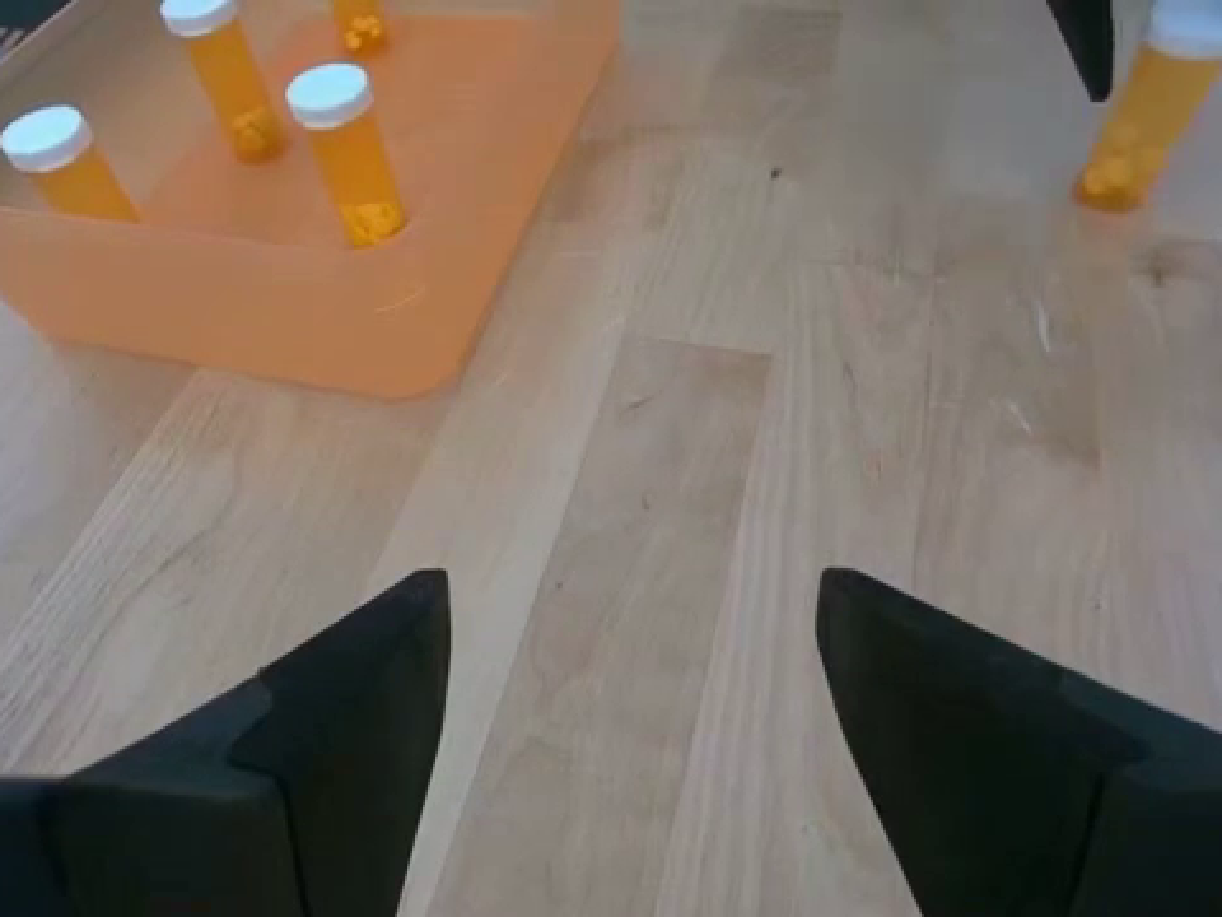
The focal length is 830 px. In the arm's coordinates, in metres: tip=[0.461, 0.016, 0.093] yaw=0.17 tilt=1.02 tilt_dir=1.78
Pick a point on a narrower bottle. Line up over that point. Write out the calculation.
Narrower bottle: at (44, 141)
Where the gripper would land: (644, 816)
Error right in the picture: about -0.176 m
Error up in the picture: about 0.186 m
Picture right, in the arm's axes = (cos(yaw), sin(yaw)) = (cos(0.17), sin(0.17)) = (0.986, 0.169)
Picture up, in the arm's axes = (-sin(yaw), cos(yaw)) = (-0.169, 0.986)
Move = error right * picture right + error up * picture up = -0.176 * (0.986, 0.169) + 0.186 * (-0.169, 0.986) = (-0.205, 0.154) m
Target = tip + move = (0.461, 0.016) + (-0.205, 0.154) = (0.256, 0.170) m
Length of the move = sqrt((-0.205)^2 + 0.154^2) = 0.256 m
Lined up before moving (within 0.02 m)? 0.256 >= 0.02, so no
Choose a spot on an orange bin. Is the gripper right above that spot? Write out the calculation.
Orange bin: at (227, 284)
Where the gripper would land: (644, 816)
Error right in the picture: about -0.107 m
Error up in the picture: about 0.129 m
Picture right, in the arm's axes = (cos(yaw), sin(yaw)) = (cos(0.17), sin(0.17)) = (0.986, 0.169)
Picture up, in the arm's axes = (-sin(yaw), cos(yaw)) = (-0.169, 0.986)
Move = error right * picture right + error up * picture up = -0.107 * (0.986, 0.169) + 0.129 * (-0.169, 0.986) = (-0.127, 0.109) m
Target = tip + move = (0.461, 0.016) + (-0.127, 0.109) = (0.334, 0.125) m
Length of the move = sqrt((-0.127)^2 + 0.109^2) = 0.167 m
Lined up (within 0.02 m)? 0.167 >= 0.02, so no
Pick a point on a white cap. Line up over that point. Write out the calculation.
White cap: at (329, 92)
Where the gripper would land: (644, 816)
Error right in the picture: about -0.085 m
Error up in the picture: about 0.197 m
Picture right, in the arm's axes = (cos(yaw), sin(yaw)) = (cos(0.17), sin(0.17)) = (0.986, 0.169)
Picture up, in the arm's axes = (-sin(yaw), cos(yaw)) = (-0.169, 0.986)
Move = error right * picture right + error up * picture up = -0.085 * (0.986, 0.169) + 0.197 * (-0.169, 0.986) = (-0.117, 0.180) m
Target = tip + move = (0.461, 0.016) + (-0.117, 0.180) = (0.344, 0.196) m
Length of the move = sqrt((-0.117)^2 + 0.180^2) = 0.215 m
Lined up before moving (within 0.02 m)? 0.215 >= 0.02, so no
